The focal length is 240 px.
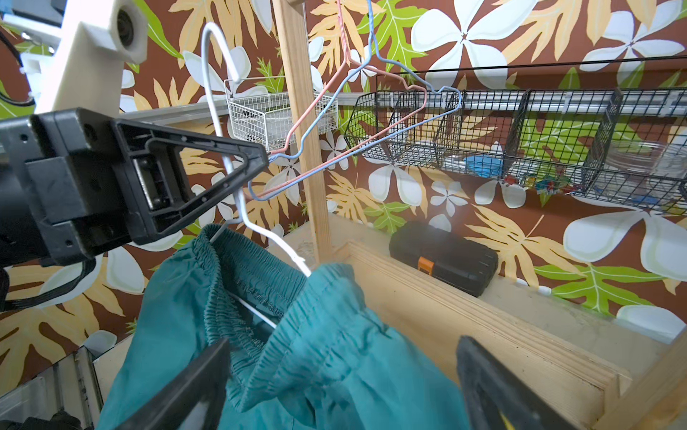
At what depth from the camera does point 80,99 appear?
135 mm

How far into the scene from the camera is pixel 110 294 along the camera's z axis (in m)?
0.54

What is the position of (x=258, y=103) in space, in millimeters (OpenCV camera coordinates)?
(-231, -287, 666)

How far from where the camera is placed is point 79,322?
50.9 cm

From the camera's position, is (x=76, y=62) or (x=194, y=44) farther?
(x=194, y=44)

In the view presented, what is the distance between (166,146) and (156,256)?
578 millimetres

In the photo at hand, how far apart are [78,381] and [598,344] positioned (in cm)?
99.5

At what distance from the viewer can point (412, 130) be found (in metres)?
0.63

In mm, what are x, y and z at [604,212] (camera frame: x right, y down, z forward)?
(504, -3, 461)

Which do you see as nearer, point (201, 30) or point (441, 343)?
point (441, 343)

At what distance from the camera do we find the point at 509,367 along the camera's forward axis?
0.42m

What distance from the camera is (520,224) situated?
56.3 centimetres

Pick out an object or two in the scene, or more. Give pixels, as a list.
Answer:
- gathered waistband (261, 282)

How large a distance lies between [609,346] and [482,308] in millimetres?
227

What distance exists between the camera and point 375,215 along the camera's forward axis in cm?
84.1

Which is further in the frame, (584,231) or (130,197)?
(584,231)

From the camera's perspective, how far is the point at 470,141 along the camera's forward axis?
1.829 feet

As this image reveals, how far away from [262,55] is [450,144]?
0.55 m
